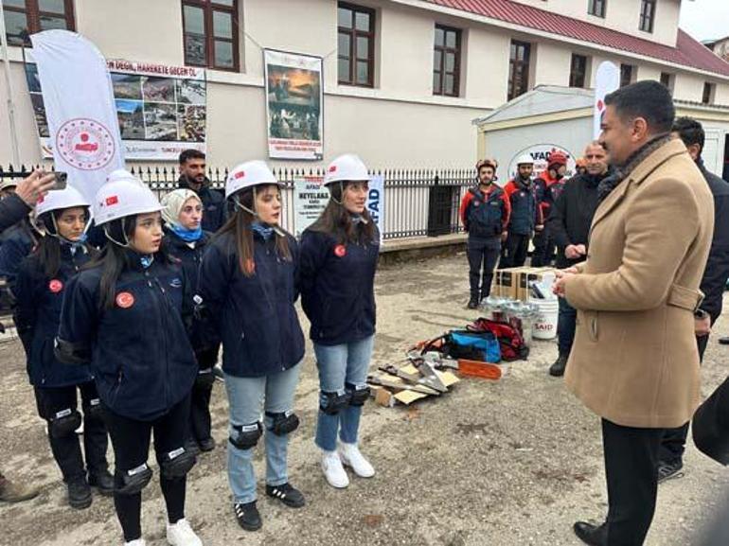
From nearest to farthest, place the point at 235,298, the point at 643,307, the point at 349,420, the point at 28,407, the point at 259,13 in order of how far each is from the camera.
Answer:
1. the point at 643,307
2. the point at 235,298
3. the point at 349,420
4. the point at 28,407
5. the point at 259,13

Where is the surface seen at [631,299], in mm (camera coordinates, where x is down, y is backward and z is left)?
(99, -1880, -999)

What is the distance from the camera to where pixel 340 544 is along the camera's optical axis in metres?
2.71

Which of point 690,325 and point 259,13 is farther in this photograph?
point 259,13

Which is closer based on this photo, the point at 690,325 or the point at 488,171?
the point at 690,325

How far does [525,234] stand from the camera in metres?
7.82

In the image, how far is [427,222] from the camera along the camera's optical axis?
1255 centimetres

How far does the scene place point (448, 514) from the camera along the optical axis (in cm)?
294

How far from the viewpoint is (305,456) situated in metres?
3.58

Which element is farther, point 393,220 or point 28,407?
point 393,220

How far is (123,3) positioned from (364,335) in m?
9.93

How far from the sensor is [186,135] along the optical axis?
10688 millimetres

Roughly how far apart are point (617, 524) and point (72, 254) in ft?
10.6

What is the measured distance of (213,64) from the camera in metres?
11.2

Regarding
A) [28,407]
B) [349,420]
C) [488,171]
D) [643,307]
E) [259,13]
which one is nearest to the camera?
[643,307]

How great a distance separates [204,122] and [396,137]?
545 cm

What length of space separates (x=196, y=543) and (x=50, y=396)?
1.23m

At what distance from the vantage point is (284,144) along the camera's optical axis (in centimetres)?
1209

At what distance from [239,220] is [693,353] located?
2204mm

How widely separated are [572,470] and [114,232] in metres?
3.16

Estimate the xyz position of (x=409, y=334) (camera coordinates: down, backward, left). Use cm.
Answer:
(77, -632, -57)

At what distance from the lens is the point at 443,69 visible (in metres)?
15.0

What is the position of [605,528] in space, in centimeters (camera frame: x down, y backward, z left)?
(133, -262, -125)
